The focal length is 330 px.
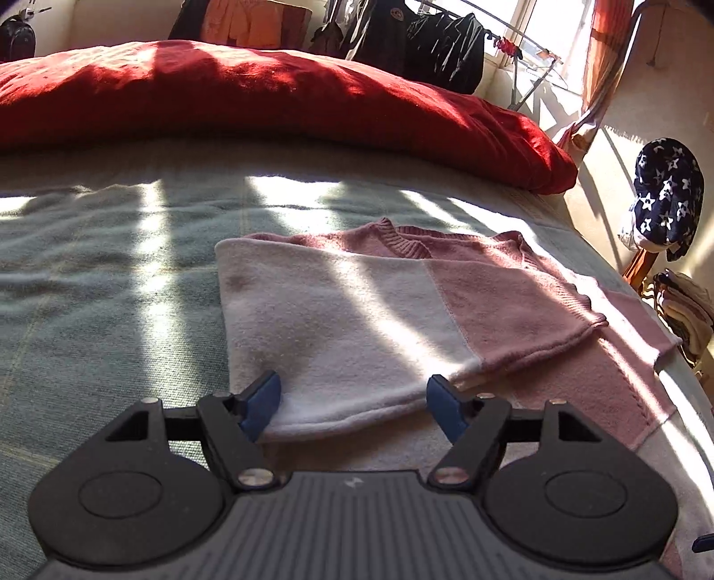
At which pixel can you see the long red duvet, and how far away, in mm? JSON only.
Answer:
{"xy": [276, 97], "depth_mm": 415}

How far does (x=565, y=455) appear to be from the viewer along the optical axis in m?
0.06

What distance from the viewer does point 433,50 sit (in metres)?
1.51

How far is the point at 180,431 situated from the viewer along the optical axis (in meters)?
0.08

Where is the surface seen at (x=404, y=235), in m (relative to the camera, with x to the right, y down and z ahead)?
(0.049, -0.064, 0.318)

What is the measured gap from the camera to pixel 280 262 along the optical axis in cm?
22.0

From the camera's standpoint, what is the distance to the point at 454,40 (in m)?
1.30

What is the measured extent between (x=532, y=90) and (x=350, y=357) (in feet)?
7.97

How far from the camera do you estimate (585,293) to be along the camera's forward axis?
35.6 cm

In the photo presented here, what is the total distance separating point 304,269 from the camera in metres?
0.23

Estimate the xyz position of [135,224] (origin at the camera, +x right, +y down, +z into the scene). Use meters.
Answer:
(-0.191, -0.067, 0.241)

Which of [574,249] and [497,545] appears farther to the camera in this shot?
[574,249]

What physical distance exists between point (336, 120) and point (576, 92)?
6.382 ft

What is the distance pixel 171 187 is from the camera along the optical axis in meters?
0.30

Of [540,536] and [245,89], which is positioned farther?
[245,89]

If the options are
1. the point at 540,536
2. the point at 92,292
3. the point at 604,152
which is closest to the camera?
the point at 540,536

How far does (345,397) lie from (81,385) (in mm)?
143

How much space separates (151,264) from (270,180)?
19.1cm
